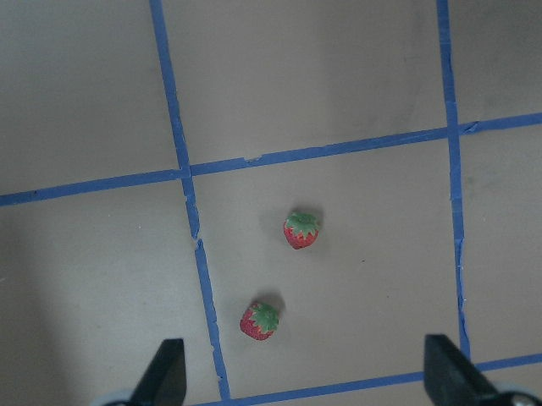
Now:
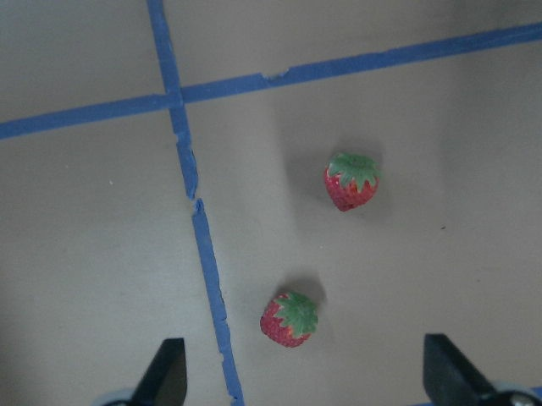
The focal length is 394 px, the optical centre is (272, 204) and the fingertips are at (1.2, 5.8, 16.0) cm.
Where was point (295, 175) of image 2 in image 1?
[265, 224]
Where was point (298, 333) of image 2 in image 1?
[265, 330]
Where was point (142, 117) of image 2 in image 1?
[163, 184]
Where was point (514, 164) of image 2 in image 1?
[409, 221]
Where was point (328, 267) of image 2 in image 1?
[287, 286]
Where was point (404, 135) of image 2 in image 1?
[337, 200]
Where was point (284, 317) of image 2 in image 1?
[255, 320]
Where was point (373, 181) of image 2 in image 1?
[314, 232]
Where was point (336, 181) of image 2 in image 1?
[290, 231]
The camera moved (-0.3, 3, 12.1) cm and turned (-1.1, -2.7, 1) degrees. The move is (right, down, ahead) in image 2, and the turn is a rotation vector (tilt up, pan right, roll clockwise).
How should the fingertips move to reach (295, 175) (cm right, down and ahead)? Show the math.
In image 1: (265, 224)
Lens distortion: small
Corrected for the turn = (265, 224) rotated by (1.1, 2.7, -1) degrees = (284, 216)
Parallax in y = 216 - 175 = 41 px
Pixels from centre = 216 - 204 = 12 px
Depth = (focal length × move down - pixels from centre × move ahead) / parallax = (394 × 3 - 12 × 12.1) / 41 = (1182 - 145.2) / 41 = 1036.8 / 41 = 25.3 cm
Right of the camera = (x - centre x) × depth / focal length = (295 - 272) × 25.3 / 394 = 1.5 cm
Down from the camera = (y - centre y) × depth / focal length = (175 - 204) × 25.3 / 394 = -1.9 cm
From the fingertips = (right, down, depth) - fingertips = (1.5, -1.9, 25.3) - (1.2, 5.8, 16.0) = (0.3, -7.7, 9.3) cm
Would closing now pinch that exact spot? no
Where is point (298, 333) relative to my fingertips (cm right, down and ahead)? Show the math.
In image 1: (265, 330)
Lens distortion: small
Corrected for the turn = (265, 330) rotated by (1.1, 2.7, -1) degrees = (286, 322)
Parallax in x = 286 - 298 = -12 px
Pixels from centre = 286 - 272 = 14 px
Depth = (focal length × move right - pixels from centre × move ahead) / parallax = (394 × (-0.3) - 14 × 12.1) / (-12) = (-118.2 - 169.4) / (-12) = -287.6 / (-12) = 24.0 cm
Right of the camera = (x - centre x) × depth / focal length = (298 - 272) × 24.0 / 394 = 1.6 cm
Down from the camera = (y - centre y) × depth / focal length = (333 - 204) × 24.0 / 394 = 7.9 cm
From the fingertips = (right, down, depth) - fingertips = (1.6, 7.9, 24.0) - (1.2, 5.8, 16.0) = (0.4, 2.1, 8.0) cm
Would closing now pinch that exact spot? no
